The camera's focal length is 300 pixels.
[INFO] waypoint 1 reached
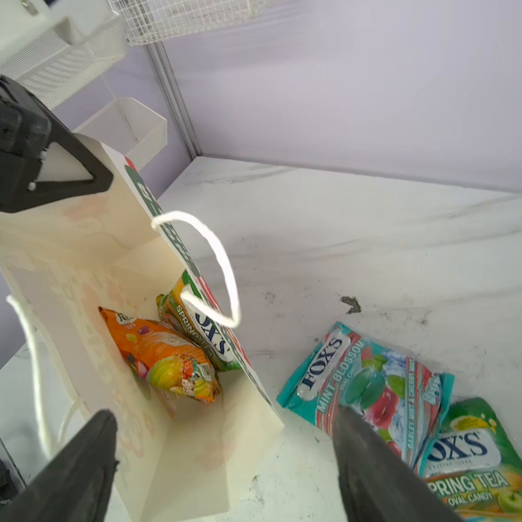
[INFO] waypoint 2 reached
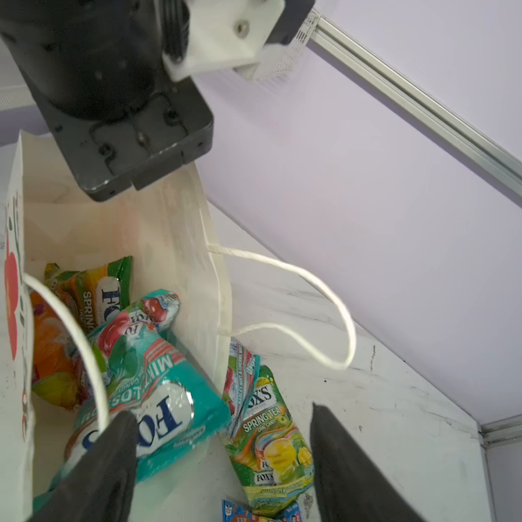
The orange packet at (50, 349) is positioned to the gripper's left.
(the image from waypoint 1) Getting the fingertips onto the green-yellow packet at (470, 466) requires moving 23.3 centimetres right, 20.5 centimetres down and 10.1 centimetres forward.
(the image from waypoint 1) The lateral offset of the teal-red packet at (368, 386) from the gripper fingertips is 16.3 centimetres right.
